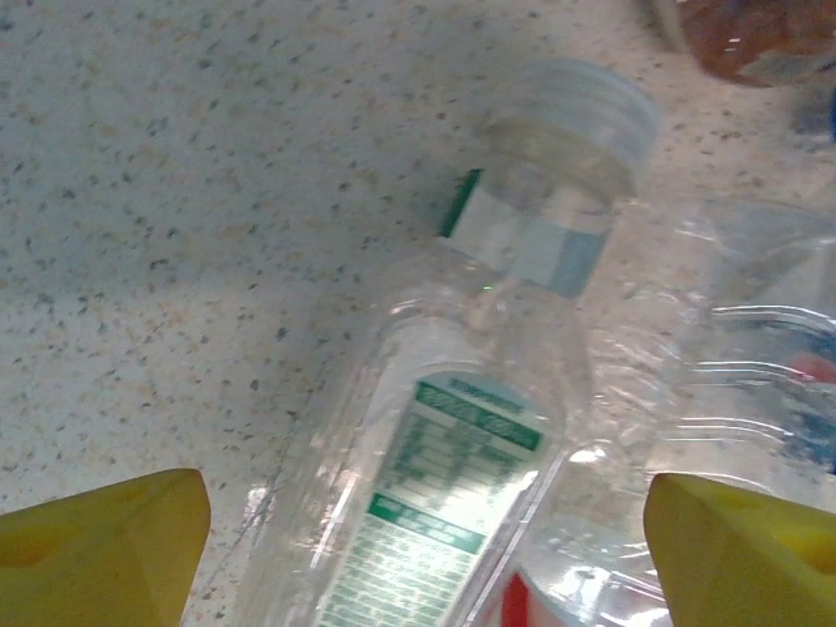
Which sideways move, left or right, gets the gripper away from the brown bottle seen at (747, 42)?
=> Left
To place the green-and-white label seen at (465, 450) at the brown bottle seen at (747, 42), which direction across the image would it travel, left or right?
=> Right
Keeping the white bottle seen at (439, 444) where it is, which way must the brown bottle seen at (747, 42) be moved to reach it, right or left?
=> Left
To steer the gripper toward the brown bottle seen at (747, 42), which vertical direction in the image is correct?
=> Up
